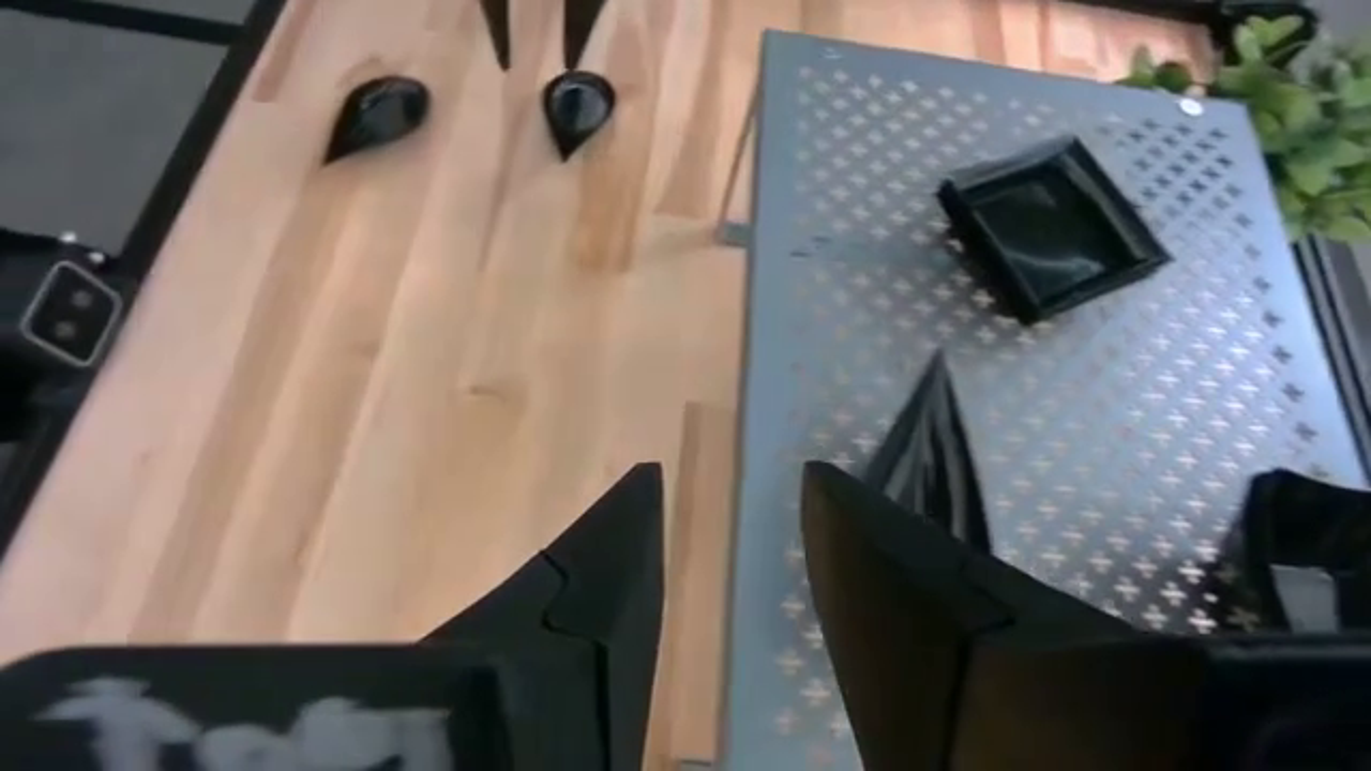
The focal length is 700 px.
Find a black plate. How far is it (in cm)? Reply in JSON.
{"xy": [1059, 243], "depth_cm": 25.7}
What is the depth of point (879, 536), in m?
0.080
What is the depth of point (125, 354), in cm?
37.9
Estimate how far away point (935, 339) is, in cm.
25.6
